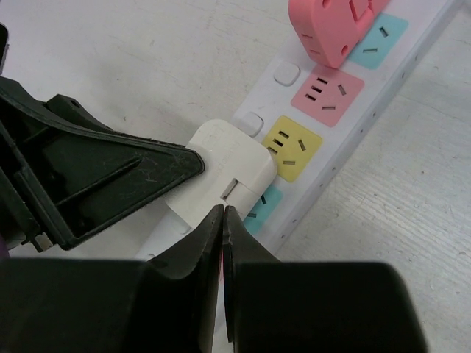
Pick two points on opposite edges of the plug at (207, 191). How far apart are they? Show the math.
Actual size ≈ 6.4 cm
Edges: (185, 222), (249, 137)
Apparent size = sqrt((249 - 185)^2 + (222 - 137)^2) = 106 px
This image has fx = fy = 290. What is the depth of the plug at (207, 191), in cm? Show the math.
Depth = focal length * actual size / apparent size = 290 * 6.4 / 106 = 17.5 cm
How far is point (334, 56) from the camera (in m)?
0.168
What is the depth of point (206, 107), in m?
0.250
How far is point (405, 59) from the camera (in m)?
0.169
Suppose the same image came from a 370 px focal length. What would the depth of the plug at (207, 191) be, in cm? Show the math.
Depth = focal length * actual size / apparent size = 370 * 6.4 / 106 = 22.3 cm
